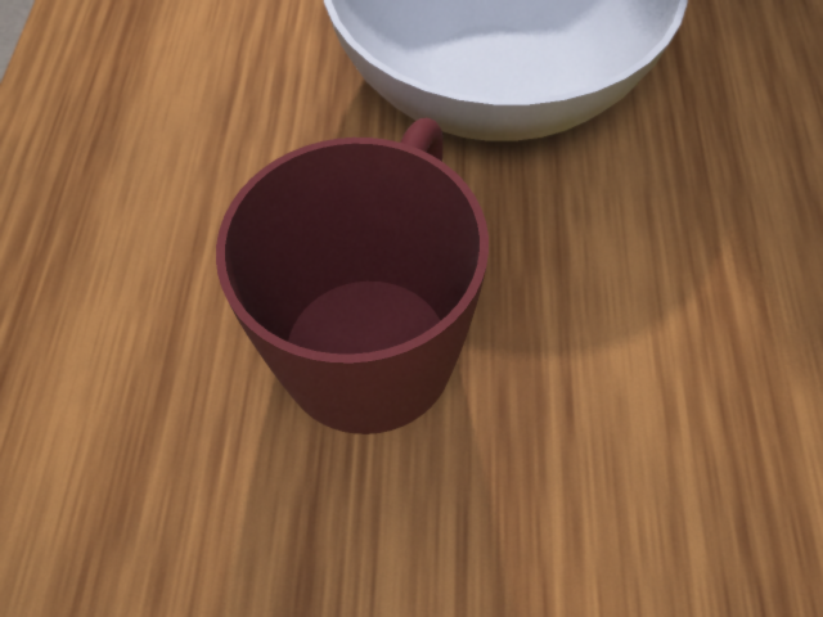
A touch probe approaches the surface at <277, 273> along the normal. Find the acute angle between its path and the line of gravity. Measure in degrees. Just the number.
83
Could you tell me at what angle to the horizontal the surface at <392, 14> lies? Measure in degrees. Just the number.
47
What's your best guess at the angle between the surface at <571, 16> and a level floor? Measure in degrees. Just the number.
38
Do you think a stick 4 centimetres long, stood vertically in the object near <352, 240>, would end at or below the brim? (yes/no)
yes
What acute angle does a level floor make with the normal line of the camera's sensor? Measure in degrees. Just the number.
60
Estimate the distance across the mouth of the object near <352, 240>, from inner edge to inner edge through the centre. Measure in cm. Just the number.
8
